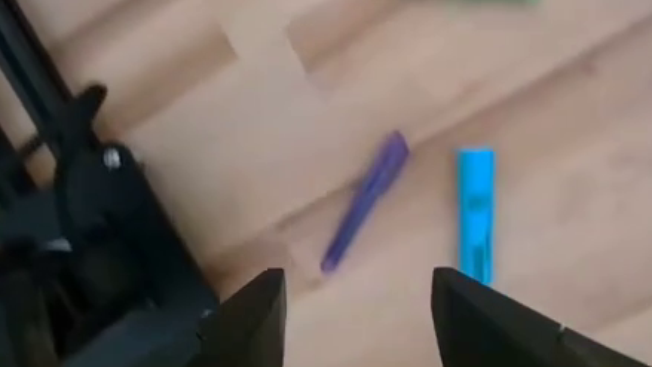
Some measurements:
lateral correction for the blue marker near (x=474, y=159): right
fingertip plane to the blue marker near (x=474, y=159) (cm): 14
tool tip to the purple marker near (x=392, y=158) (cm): 16
